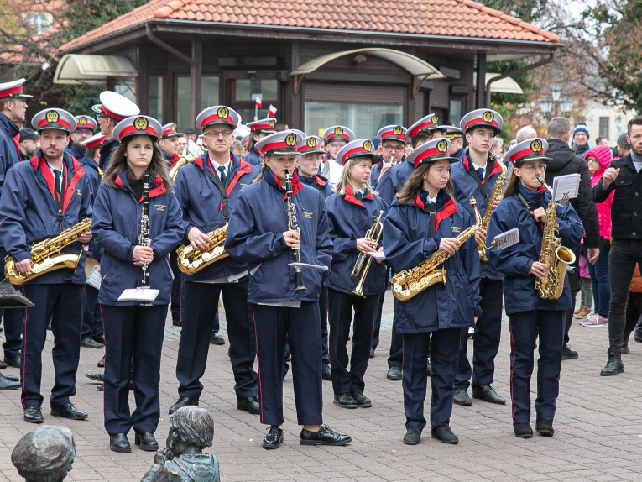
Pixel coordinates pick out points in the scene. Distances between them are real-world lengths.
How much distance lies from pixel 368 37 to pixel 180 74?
4023mm

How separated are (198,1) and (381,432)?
12669 millimetres

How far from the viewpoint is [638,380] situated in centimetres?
918

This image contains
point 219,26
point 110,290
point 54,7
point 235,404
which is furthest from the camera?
point 54,7

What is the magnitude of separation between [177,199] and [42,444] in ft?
15.1

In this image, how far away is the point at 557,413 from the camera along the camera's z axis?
26.1 feet

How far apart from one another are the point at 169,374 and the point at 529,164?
4014 millimetres

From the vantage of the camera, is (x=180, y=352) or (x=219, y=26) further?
(x=219, y=26)

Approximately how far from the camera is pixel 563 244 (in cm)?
738

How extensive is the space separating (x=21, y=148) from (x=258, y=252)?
9.84 ft

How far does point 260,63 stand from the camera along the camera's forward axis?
19.0 meters

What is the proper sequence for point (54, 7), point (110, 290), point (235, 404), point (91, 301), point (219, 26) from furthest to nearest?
1. point (54, 7)
2. point (219, 26)
3. point (91, 301)
4. point (235, 404)
5. point (110, 290)

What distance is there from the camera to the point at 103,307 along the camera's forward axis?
6649 mm

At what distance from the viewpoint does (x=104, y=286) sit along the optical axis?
6.60m

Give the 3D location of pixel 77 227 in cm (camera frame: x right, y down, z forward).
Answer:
(-190, -11, 738)

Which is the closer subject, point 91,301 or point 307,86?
point 91,301

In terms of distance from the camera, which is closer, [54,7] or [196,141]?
[196,141]

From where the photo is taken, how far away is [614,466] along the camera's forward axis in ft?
20.9

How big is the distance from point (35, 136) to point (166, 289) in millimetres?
2570

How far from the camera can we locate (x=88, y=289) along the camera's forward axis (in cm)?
1050

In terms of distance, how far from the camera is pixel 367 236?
331 inches

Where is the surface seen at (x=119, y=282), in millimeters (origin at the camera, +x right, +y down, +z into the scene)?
(-1399, 289, 6566)

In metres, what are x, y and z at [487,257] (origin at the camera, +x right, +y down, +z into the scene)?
(1.32, 0.13, 7.64)
